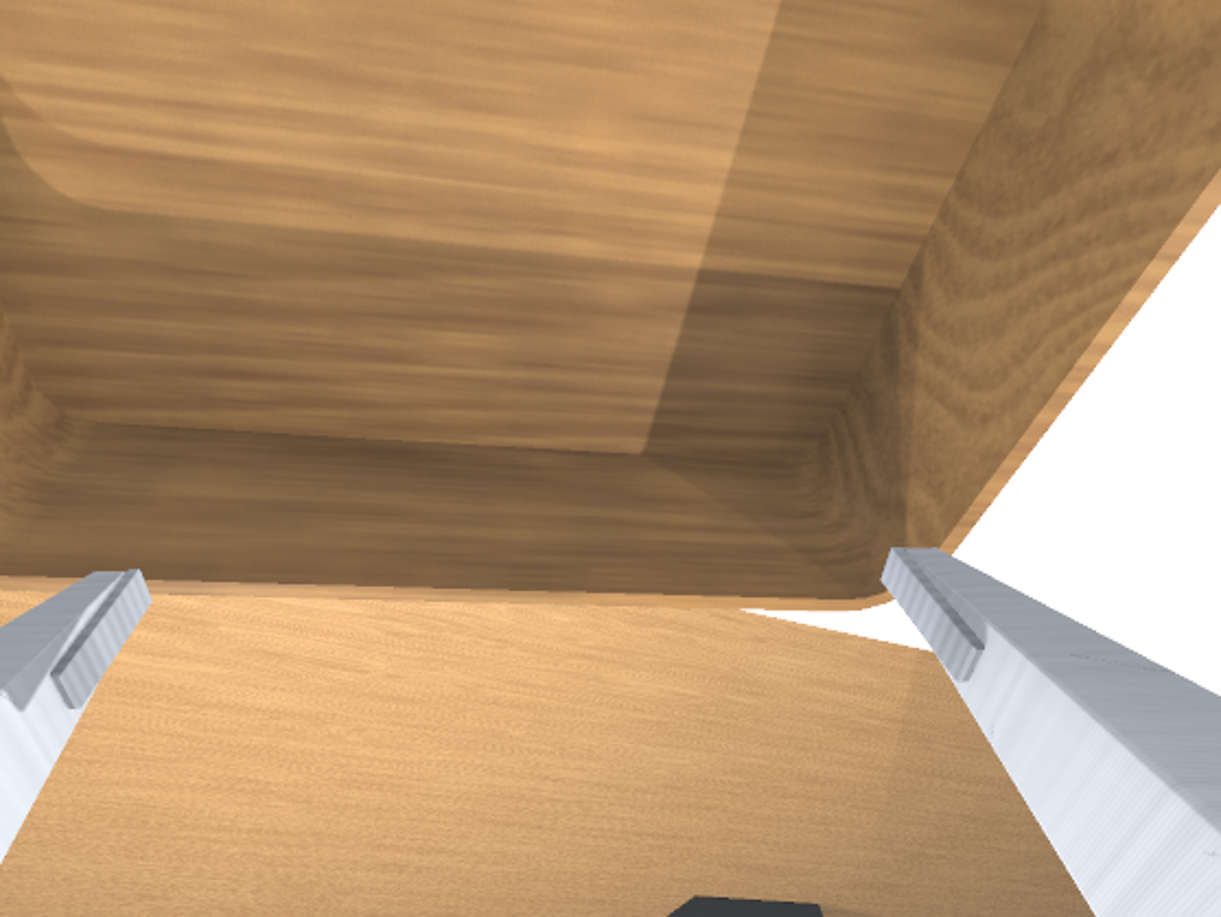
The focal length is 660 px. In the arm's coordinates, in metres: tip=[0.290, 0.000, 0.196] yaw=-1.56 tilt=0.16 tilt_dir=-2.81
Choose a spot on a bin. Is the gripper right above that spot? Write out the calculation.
Bin: pixel (484, 257)
Where the gripper would land: (484, 215)
Error right in the picture ≈ 0.000 m
Error up in the picture ≈ -0.013 m
Picture right, in the arm's axes = (cos(yaw), sin(yaw)) = (cos(-1.56), sin(-1.56)) = (0.011, -1.000)
Picture up, in the arm's axes = (-sin(yaw), cos(yaw)) = (1.000, 0.011)
Move = error right · picture right + error up · picture up = 0.000 · (0.011, -1.000) + (-0.013) · (1.000, 0.011) = (-0.013, 0.000) m
New position = tip + move = (0.290, 0.000) + (-0.013, 0.000) = (0.277, 0.000) m
Length of the move = √((-0.013)² + 0.000²) = 0.013 m
Lined up (within 0.02 m)? 0.013 < 0.02, so yes
